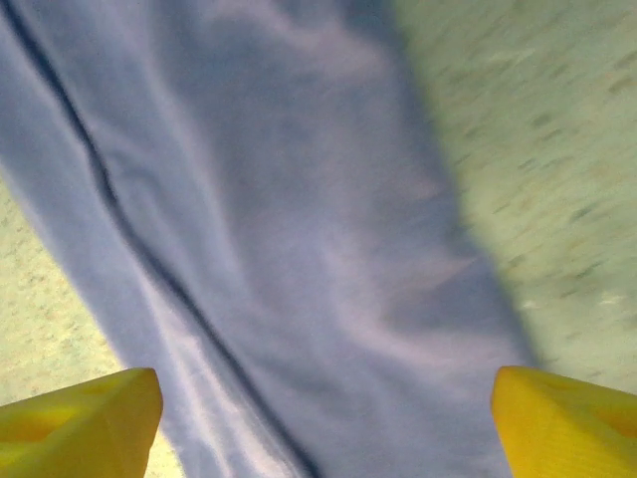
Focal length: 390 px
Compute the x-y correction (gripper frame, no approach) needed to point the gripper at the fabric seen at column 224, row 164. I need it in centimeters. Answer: left by 3.8 and up by 3.3
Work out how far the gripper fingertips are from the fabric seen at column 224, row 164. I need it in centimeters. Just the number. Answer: 9.3
